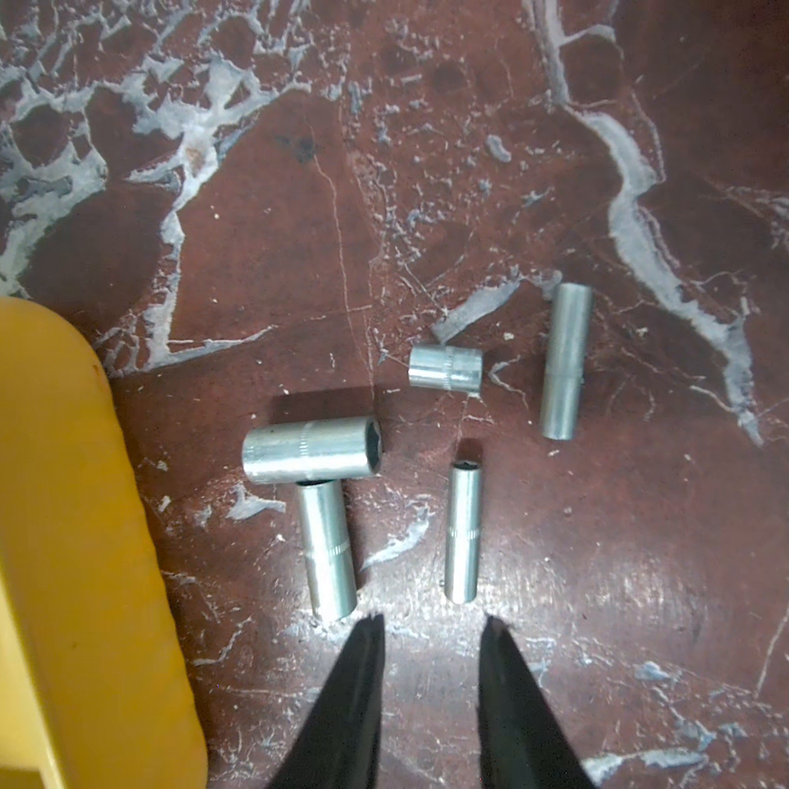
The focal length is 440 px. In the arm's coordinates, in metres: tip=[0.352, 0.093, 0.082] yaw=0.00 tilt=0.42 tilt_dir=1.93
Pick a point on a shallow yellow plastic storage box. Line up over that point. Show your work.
Shallow yellow plastic storage box: at (58, 667)
Going straight down, the gripper lands at: (456, 528)
Offset right in the image ~ -0.110 m
Offset up in the image ~ -0.028 m
Image right, in the arm's axes = (cos(yaw), sin(yaw)) = (cos(0.00), sin(0.00)) = (1.000, 0.000)
Image up, in the arm's axes = (-sin(yaw), cos(yaw)) = (0.000, 1.000)
Move = offset right * image right + offset up * image up = -0.110 * (1.000, 0.000) + (-0.028) * (0.000, 1.000) = (-0.110, -0.028) m
New position = tip + move = (0.352, 0.093) + (-0.110, -0.028) = (0.242, 0.065) m
Distance to move = sqrt((-0.110)**2 + (-0.028)**2) = 0.114 m
Already lined up (within 0.02 m)? 0.114 >= 0.02, so no
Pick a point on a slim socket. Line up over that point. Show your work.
Slim socket: at (571, 305)
Going straight down, the gripper lands at: (456, 528)
Offset right in the image ~ 0.036 m
Offset up in the image ~ 0.071 m
Image right, in the arm's axes = (cos(yaw), sin(yaw)) = (cos(0.00), sin(0.00)) = (1.000, 0.000)
Image up, in the arm's axes = (-sin(yaw), cos(yaw)) = (0.000, 1.000)
Move = offset right * image right + offset up * image up = 0.036 * (1.000, 0.000) + 0.071 * (0.000, 1.000) = (0.036, 0.071) m
New position = tip + move = (0.352, 0.093) + (0.036, 0.071) = (0.388, 0.164) m
Distance to move = sqrt(0.036**2 + 0.071**2) = 0.080 m
Already lined up (within 0.02 m)? 0.080 >= 0.02, so no
